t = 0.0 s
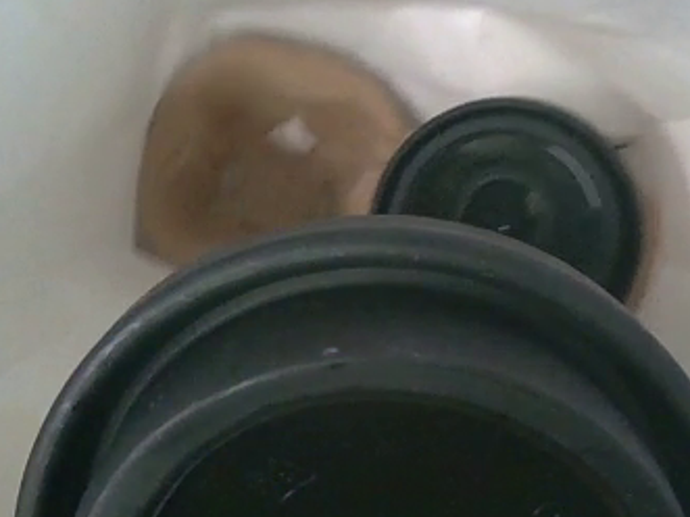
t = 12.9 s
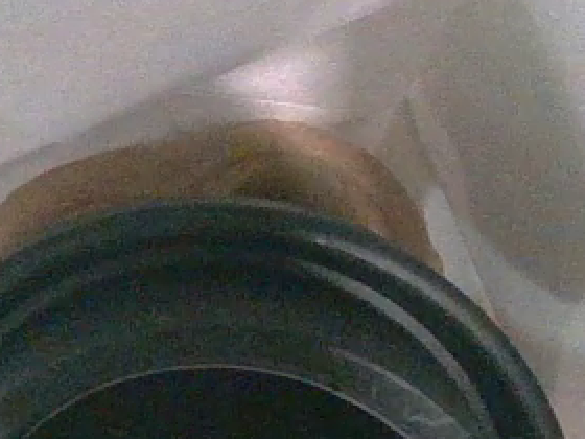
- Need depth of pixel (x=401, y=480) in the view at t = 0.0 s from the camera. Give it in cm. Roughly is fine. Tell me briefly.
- Close to 8 centimeters.
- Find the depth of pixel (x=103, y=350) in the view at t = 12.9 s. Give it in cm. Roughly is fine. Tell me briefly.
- Somewhere near 8 centimeters.
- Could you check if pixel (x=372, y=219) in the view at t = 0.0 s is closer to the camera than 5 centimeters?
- No
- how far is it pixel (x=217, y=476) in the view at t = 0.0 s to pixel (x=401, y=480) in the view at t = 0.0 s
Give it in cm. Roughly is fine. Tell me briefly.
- Around 2 centimeters.
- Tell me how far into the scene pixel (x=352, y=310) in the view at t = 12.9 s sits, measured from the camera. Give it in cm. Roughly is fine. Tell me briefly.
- I'd estimate 9 centimeters.
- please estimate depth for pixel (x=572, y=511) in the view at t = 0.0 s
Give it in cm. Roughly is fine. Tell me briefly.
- The depth is 8 centimeters.
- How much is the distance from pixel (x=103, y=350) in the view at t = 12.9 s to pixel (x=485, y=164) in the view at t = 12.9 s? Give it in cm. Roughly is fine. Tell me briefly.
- Approximately 11 centimeters.
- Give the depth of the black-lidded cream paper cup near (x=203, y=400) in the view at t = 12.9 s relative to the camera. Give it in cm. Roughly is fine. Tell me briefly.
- It's 8 centimeters away.
